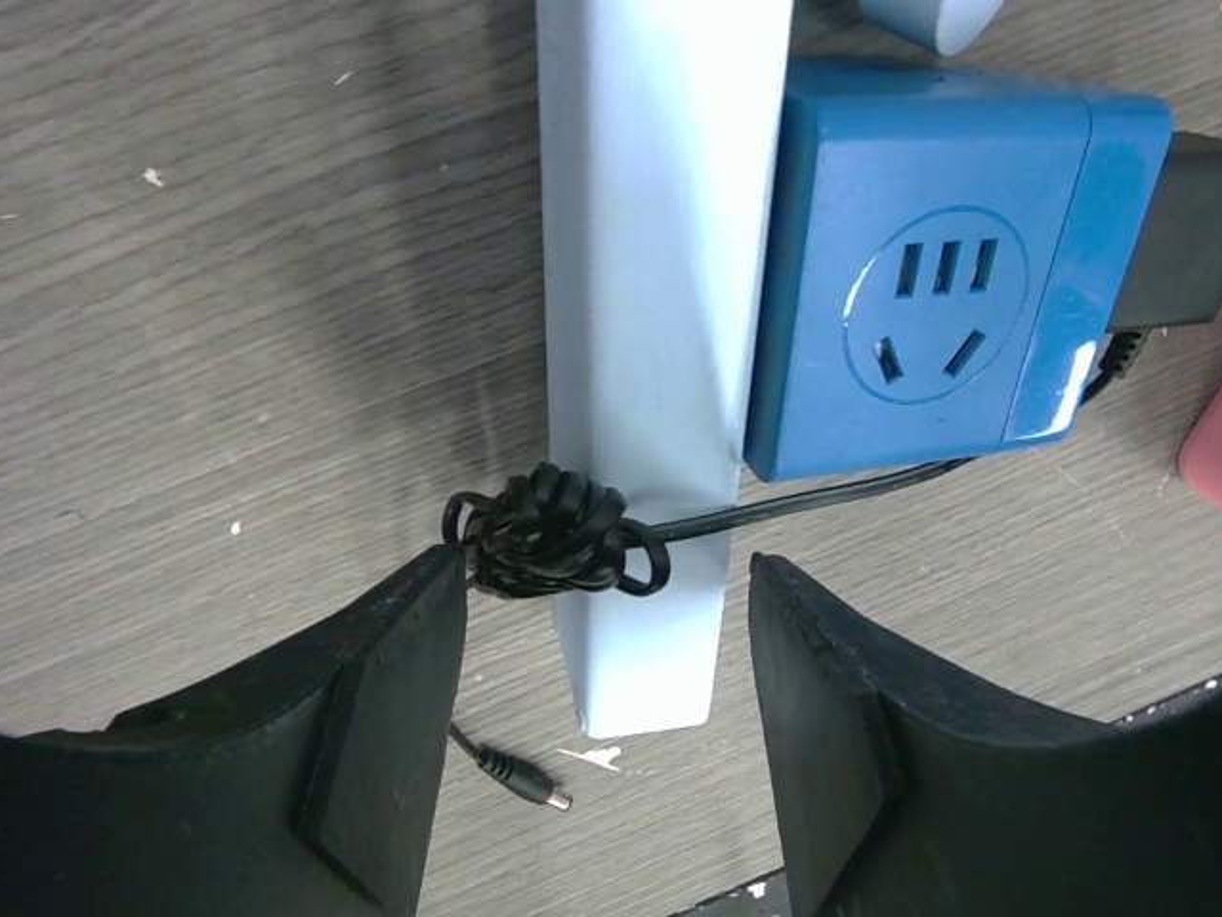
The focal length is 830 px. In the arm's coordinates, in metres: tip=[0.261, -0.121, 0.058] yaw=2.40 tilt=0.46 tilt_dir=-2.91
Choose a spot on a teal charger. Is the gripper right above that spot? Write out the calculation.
Teal charger: pixel (965, 180)
Going straight down, the gripper lands at: (604, 562)
Error right in the image ≈ 0.049 m
Error up in the image ≈ 0.067 m
Image right, in the arm's axes = (cos(yaw), sin(yaw)) = (cos(2.40), sin(2.40)) = (-0.737, 0.675)
Image up, in the arm's axes = (-sin(yaw), cos(yaw)) = (-0.675, -0.737)
Move = error right × image right + error up × image up = 0.049 × (-0.737, 0.675) + 0.067 × (-0.675, -0.737) = (-0.081, -0.016) m
Target = tip + move = (0.261, -0.121) + (-0.081, -0.016) = (0.180, -0.137) m
Distance to move = √((-0.081)² + (-0.016)²) = 0.083 m
Lined up (within 0.02 m)? 0.083 ≥ 0.02, so no
